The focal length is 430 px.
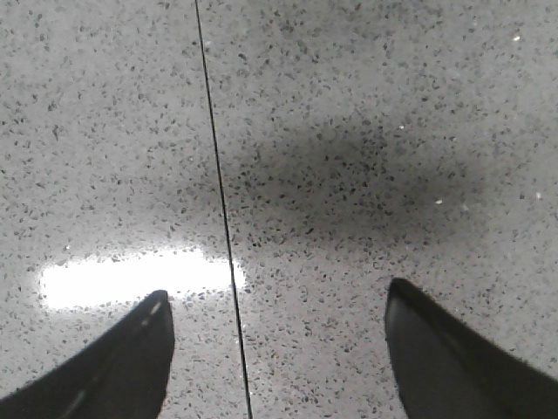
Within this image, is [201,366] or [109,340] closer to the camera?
[109,340]

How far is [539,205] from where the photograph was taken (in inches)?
8.94

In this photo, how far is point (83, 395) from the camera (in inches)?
2.67

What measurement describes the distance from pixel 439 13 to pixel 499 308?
0.512 ft

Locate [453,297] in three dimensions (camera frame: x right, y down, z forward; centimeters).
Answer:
(9.4, 5.2, 22.9)

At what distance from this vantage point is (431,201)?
8.84 inches

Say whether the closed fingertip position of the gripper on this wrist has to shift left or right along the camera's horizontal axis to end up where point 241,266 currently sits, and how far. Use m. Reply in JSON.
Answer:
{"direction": "left", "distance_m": 0.021}

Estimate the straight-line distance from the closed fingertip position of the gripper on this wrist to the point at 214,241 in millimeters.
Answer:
111

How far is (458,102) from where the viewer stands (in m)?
0.22

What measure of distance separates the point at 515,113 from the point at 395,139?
0.06 meters

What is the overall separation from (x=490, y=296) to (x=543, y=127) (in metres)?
0.09

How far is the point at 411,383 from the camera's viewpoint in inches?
3.87

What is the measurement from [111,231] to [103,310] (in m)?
0.04

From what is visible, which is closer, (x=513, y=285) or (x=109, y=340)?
(x=109, y=340)

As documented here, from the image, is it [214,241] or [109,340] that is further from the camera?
[214,241]

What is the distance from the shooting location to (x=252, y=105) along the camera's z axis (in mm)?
217

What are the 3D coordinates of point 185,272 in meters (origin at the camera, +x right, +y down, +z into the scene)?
(-0.047, 0.038, 0.222)

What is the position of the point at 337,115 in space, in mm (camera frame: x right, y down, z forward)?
(31, -43, 219)

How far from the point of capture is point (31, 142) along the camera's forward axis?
213mm

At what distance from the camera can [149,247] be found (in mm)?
220

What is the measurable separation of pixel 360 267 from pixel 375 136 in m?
0.07

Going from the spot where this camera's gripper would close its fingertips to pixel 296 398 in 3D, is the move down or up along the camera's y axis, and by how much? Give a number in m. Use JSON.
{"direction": "down", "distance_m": 0.074}

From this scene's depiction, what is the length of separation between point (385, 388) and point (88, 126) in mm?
206

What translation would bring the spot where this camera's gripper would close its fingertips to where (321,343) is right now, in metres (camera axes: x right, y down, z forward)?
(0.021, 0.044, 0.112)

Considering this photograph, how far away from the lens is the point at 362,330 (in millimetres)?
229
